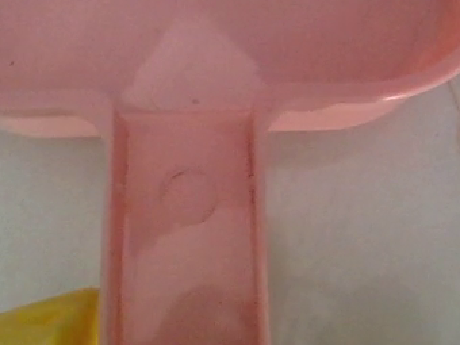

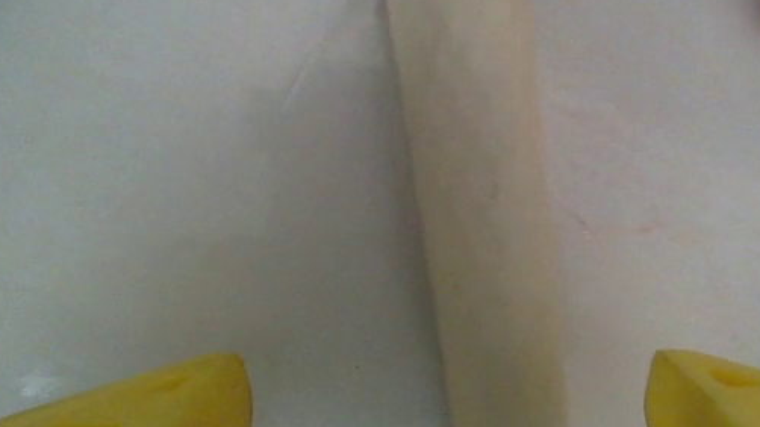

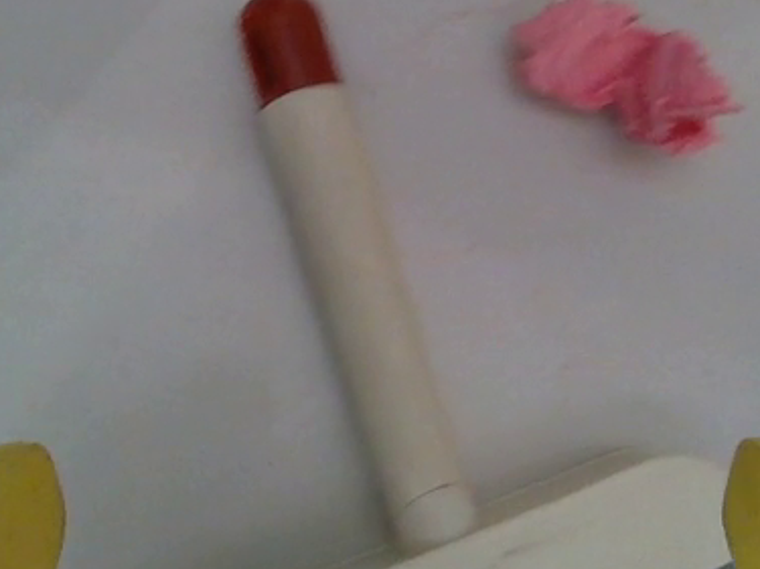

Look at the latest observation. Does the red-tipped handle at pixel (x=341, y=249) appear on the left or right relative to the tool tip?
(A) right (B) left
(B)
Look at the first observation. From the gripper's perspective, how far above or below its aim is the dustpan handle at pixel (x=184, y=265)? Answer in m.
0.011 m up
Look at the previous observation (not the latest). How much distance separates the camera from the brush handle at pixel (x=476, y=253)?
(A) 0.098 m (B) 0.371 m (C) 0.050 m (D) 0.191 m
(A)
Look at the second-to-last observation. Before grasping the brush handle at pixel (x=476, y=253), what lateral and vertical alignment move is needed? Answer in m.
0.005 m right / 0.016 m up
